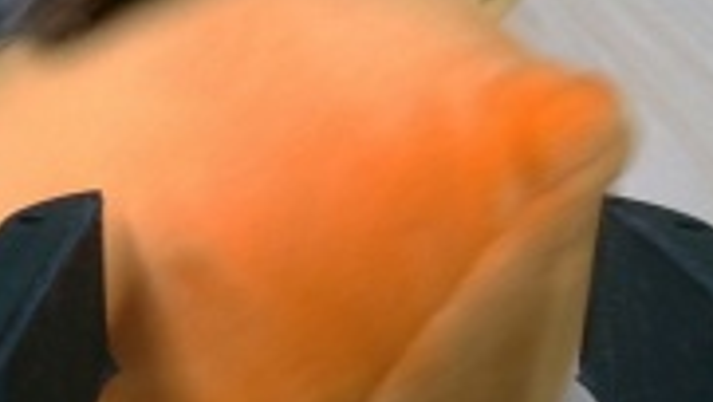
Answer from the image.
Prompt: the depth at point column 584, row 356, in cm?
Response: 10.8 cm

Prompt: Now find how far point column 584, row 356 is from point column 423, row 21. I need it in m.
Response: 0.048 m

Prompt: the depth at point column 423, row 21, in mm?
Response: 118 mm

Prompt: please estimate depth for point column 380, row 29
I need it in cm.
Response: 12.1 cm

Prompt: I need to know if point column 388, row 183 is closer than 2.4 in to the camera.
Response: No

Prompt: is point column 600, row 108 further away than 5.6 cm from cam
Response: Yes

